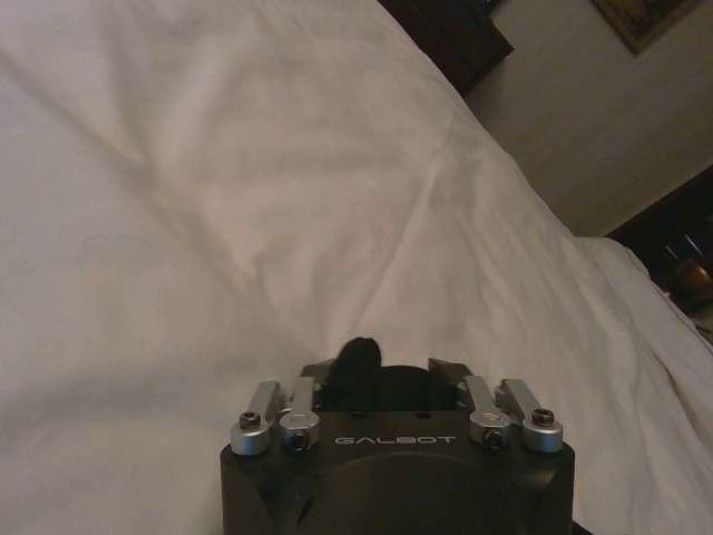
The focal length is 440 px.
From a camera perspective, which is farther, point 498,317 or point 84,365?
point 498,317

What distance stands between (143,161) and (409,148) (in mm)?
354

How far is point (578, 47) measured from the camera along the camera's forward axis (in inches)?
109.97

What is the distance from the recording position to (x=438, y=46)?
98.60 inches

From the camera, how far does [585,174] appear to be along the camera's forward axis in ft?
10.33

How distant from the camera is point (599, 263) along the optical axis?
52.04 inches

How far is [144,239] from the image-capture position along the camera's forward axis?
169 mm

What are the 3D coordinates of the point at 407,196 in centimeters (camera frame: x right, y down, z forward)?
(4.4, -7.0, 39.9)

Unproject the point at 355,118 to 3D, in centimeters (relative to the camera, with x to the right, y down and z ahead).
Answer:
(-0.3, -15.9, 45.1)

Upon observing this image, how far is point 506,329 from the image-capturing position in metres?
0.39

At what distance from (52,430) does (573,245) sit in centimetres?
108.9

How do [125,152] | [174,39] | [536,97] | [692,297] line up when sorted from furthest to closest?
[536,97]
[692,297]
[174,39]
[125,152]

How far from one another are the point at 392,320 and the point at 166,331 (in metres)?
0.14

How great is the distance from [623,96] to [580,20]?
0.57m

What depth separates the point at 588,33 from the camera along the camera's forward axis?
2749 mm

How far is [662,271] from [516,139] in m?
1.43

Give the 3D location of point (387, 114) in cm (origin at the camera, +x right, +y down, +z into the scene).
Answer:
(3.5, -19.7, 54.4)

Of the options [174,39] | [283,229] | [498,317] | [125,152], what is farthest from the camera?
[498,317]

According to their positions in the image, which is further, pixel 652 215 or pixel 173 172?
pixel 652 215

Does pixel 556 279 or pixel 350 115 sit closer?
pixel 350 115

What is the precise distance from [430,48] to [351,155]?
2488 mm

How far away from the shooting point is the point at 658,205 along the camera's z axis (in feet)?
10.01

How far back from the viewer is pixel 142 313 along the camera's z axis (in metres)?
0.15
